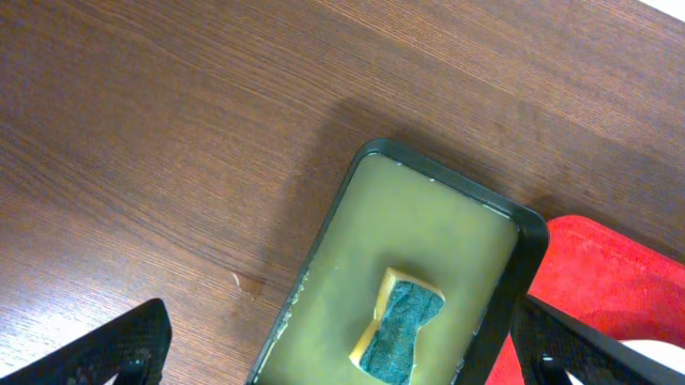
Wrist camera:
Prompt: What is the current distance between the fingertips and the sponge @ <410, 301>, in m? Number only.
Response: 0.225

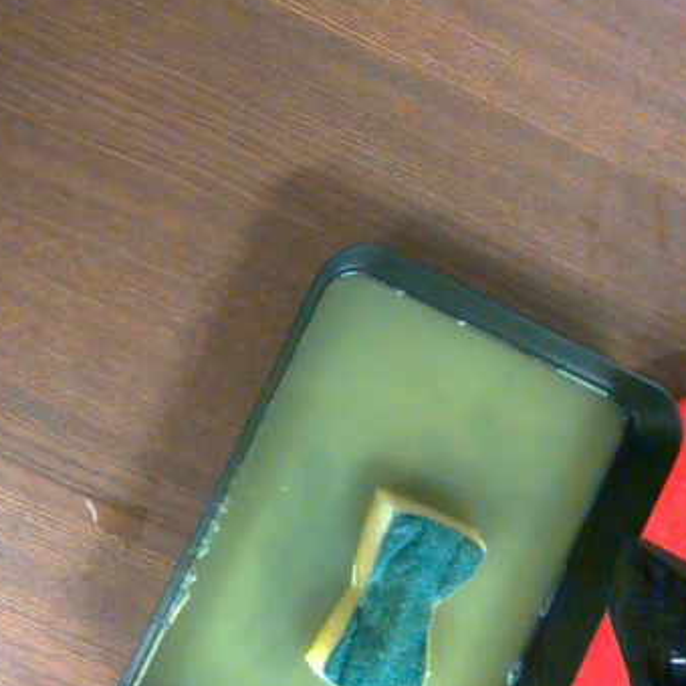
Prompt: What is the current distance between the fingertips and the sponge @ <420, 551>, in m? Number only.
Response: 0.225

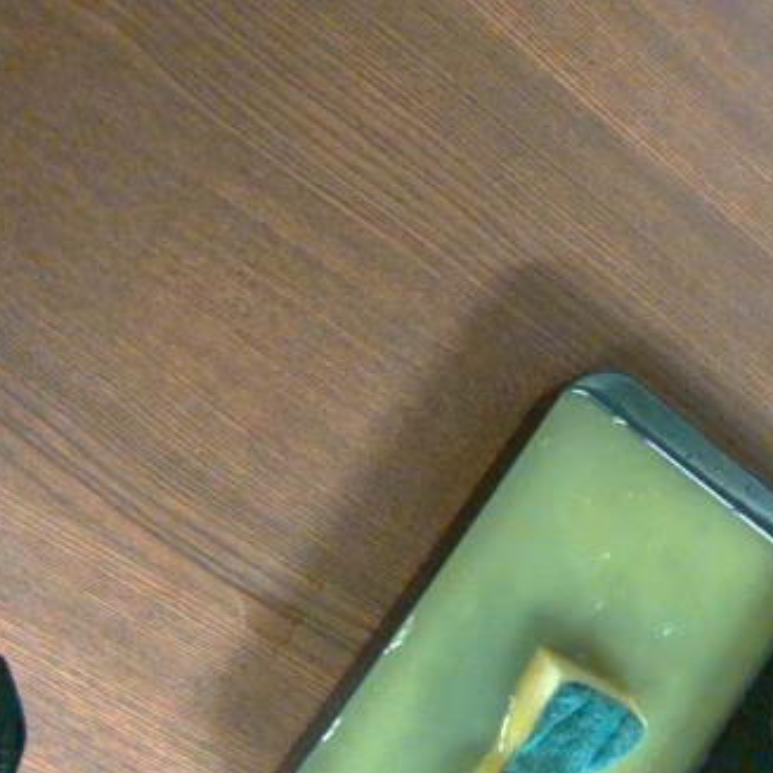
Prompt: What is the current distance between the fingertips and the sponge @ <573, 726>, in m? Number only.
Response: 0.267

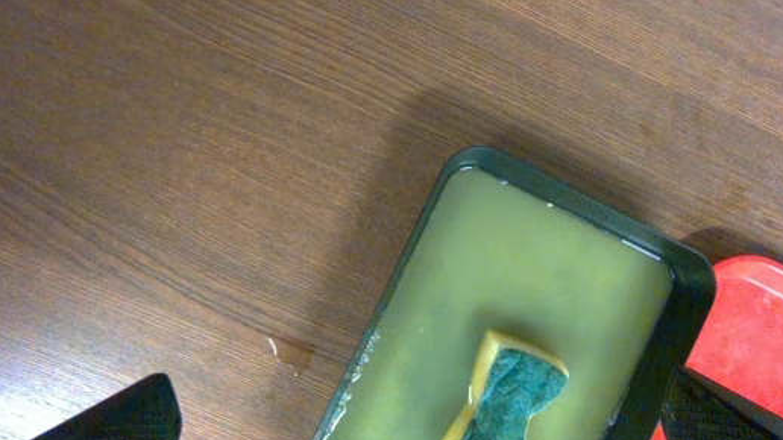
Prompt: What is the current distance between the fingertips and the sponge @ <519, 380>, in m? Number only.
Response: 0.226

